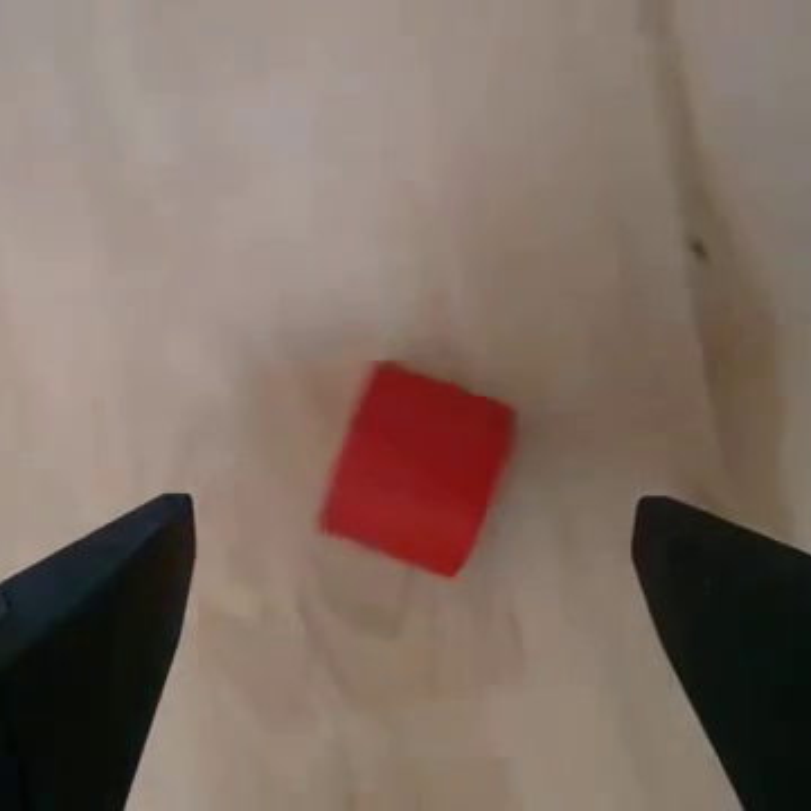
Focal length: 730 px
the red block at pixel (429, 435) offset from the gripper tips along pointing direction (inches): 1.3
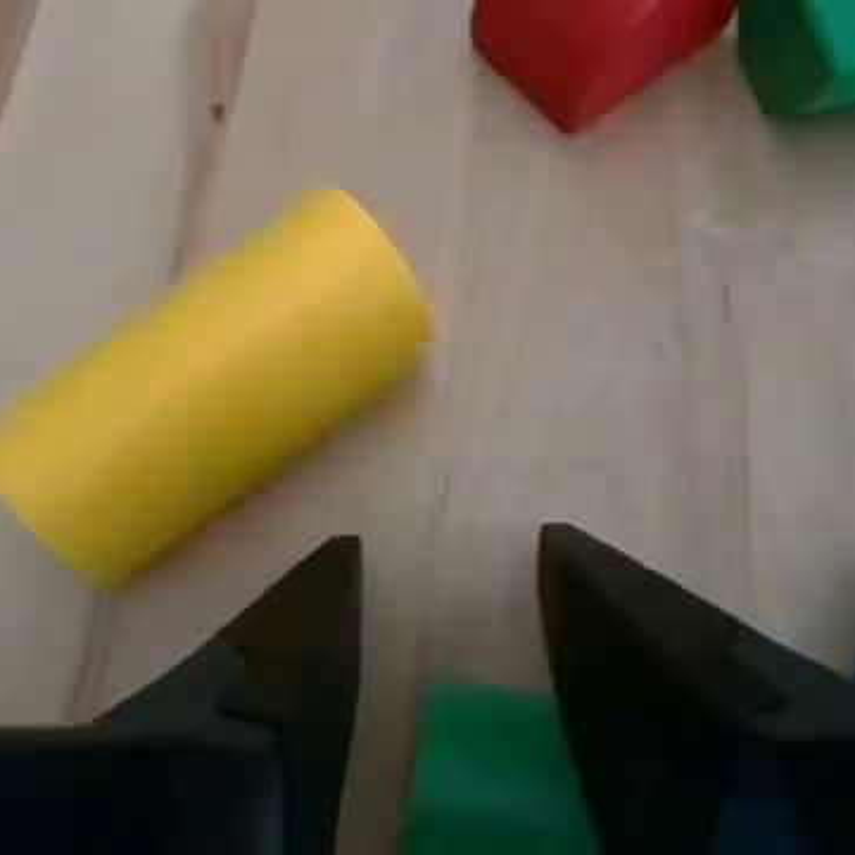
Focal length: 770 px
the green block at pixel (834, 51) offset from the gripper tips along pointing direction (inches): 0.6
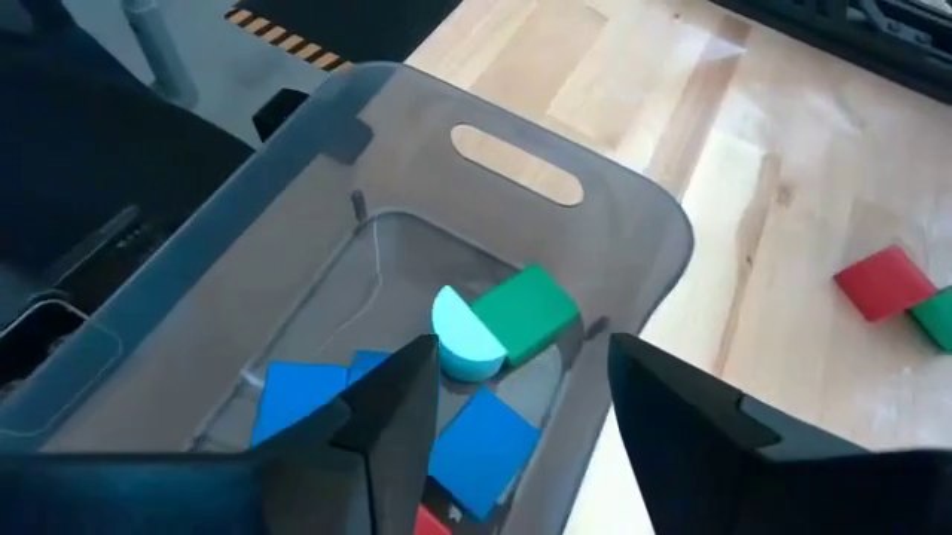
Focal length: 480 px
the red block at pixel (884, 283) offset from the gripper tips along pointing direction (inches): 5.1
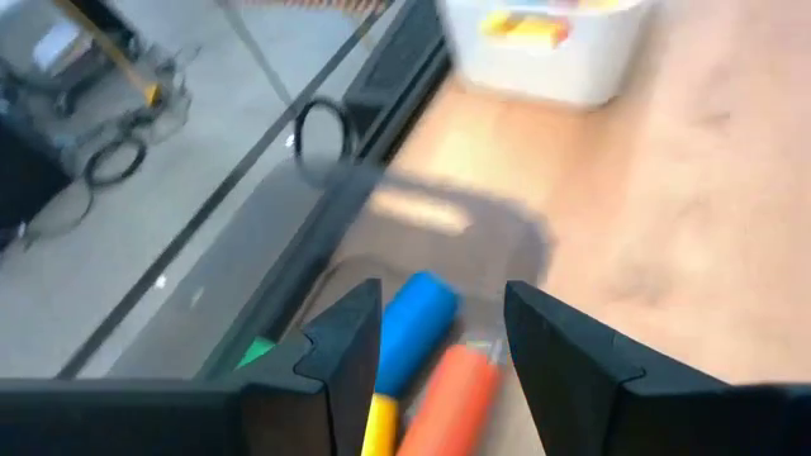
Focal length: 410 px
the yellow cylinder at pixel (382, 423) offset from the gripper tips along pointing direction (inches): 1.6
